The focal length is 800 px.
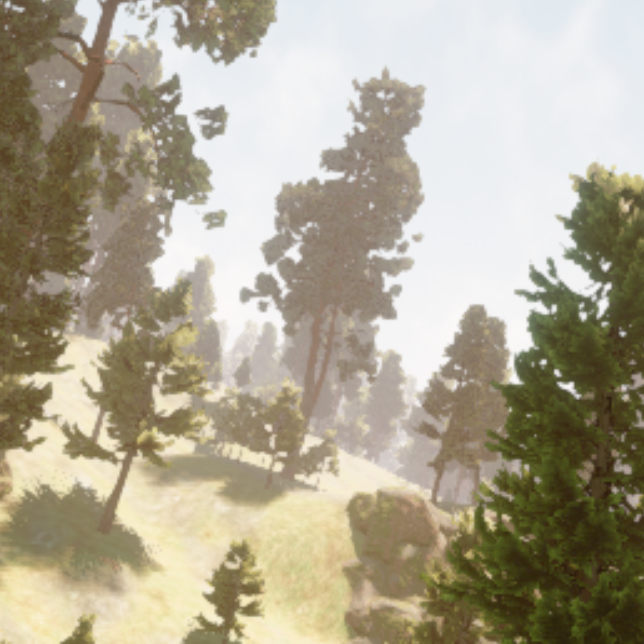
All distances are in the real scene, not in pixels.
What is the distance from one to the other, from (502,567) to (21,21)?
3590 centimetres

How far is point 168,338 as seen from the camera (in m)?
49.4

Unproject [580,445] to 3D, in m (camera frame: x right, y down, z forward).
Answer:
(6.76, 3.31, 22.75)

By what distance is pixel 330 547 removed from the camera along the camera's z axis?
5484cm

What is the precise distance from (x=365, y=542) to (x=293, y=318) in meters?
26.4

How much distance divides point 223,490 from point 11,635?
26995 millimetres

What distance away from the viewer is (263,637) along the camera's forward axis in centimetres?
4439

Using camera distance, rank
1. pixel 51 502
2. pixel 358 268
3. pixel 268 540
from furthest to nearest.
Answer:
1. pixel 358 268
2. pixel 268 540
3. pixel 51 502

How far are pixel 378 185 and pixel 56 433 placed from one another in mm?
38661

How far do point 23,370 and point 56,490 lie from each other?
1421 centimetres

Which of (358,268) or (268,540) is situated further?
(358,268)

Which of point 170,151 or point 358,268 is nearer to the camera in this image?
point 170,151

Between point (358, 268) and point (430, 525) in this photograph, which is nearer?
point (430, 525)

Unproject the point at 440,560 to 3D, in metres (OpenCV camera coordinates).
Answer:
(7.20, 15.25, 53.13)

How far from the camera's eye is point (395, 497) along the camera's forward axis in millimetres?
54527

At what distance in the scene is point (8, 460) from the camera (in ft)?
173

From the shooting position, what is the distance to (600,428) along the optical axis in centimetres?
2314

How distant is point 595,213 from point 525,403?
5.98m

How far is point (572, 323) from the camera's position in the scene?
22.7m

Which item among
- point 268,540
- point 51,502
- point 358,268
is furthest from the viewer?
point 358,268

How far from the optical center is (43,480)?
172 ft

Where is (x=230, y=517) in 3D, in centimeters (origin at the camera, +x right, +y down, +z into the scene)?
(-689, 1417, 5779)

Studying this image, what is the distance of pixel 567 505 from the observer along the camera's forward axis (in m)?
20.0
